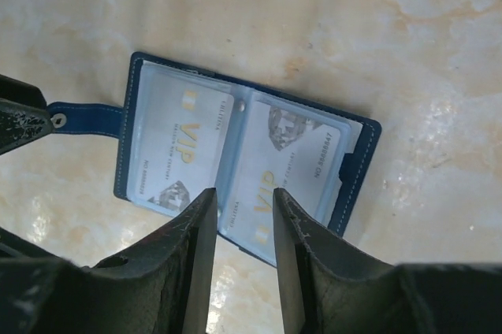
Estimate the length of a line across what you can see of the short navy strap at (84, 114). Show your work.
Physical size ≈ 2.0 cm
Edge pixels: (83, 134), (85, 104)
Size in pixels = √((85 − 83)² + (134 − 104)²) = 30 px
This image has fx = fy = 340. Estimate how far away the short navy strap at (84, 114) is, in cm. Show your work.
Distance = focal length × physical size ÷ size in pixels = 340 × 2.0 ÷ 30 = 22.7 cm
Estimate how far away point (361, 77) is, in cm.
18.8
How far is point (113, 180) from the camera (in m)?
0.247
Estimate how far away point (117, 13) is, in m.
0.214
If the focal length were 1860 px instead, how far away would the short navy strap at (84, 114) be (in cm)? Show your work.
Distance = focal length × physical size ÷ size in pixels = 1860 × 2.0 ÷ 30 = 124.0 cm
